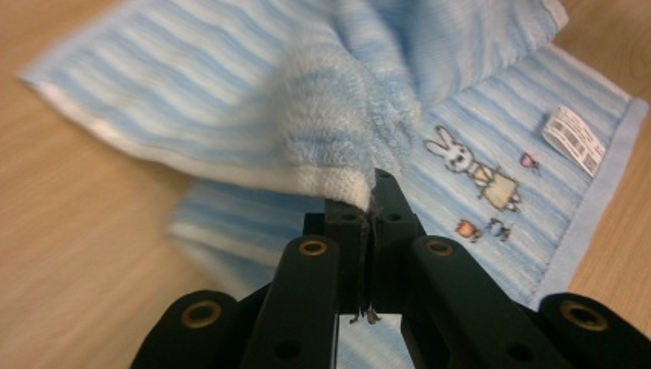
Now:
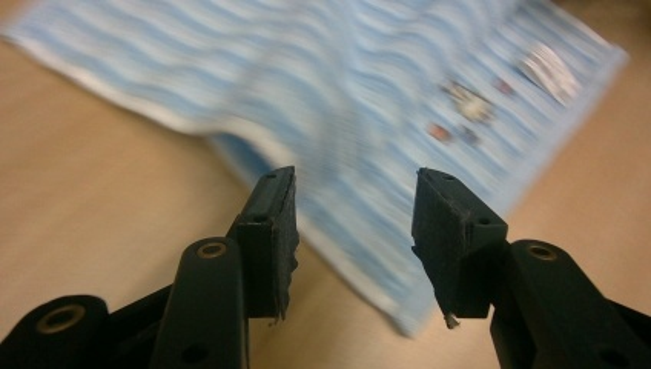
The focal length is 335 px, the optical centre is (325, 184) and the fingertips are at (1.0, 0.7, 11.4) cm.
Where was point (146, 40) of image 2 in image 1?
[173, 90]
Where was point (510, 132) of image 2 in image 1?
[541, 217]
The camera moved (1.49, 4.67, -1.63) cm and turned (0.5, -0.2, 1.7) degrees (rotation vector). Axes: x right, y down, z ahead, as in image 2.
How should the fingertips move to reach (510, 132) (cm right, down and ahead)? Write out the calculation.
In image 1: (541, 217)
Lens distortion: small
With the camera's turn undone = (541, 217) rotated by (-0.5, 0.2, -1.7) degrees = (544, 214)
Parallax in y = 214 - 132 = 82 px
Pixels from centre = 214 - 184 = 30 px
Depth = (focal length · move down - pixels from centre · move ahead) / parallax = (335 · 4.67 - 30 · (-1.63)) / 82 = (1564.45 - (-48.9)) / 82 = 1613.35 / 82 = 19.7 cm
Right of the camera = (x - centre x) · depth / focal length = (510 - 325) · 19.7 / 335 = 10.9 cm
Down from the camera = (y - centre y) · depth / focal length = (132 - 184) · 19.7 / 335 = -3.1 cm
From the fingertips = (right, down, depth) - fingertips = (10.9, -3.1, 19.7) - (1.0, 0.7, 11.4) = (9.9, -3.8, 8.3) cm
Would closing now pinch that exact spot? no
